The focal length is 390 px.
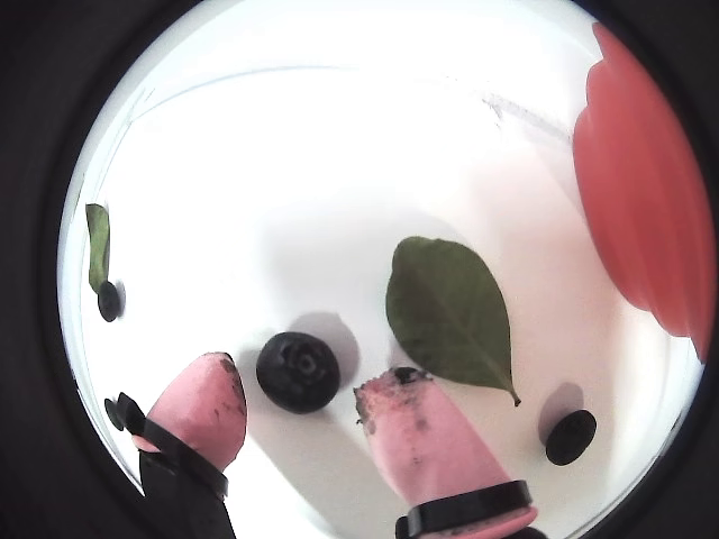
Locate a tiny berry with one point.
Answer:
(109, 299)

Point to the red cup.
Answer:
(646, 202)

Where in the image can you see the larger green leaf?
(449,316)

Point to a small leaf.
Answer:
(98, 246)

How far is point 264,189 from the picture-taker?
0.465 feet

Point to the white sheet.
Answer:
[338, 146]

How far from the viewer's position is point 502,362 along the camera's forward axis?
0.14 metres

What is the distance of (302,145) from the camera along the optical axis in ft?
0.47

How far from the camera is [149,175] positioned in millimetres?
145
